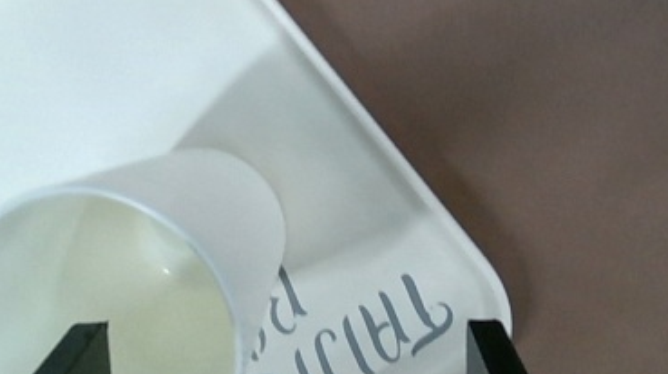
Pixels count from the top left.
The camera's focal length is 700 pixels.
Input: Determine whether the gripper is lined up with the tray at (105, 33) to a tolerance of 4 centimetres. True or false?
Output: false
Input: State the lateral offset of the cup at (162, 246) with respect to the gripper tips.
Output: left by 4.9 centimetres
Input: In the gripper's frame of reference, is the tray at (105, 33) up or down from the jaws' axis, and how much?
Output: up by 6.8 centimetres
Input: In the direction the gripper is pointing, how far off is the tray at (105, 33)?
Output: 8.7 centimetres
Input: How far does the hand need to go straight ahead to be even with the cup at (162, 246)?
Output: 8.4 centimetres
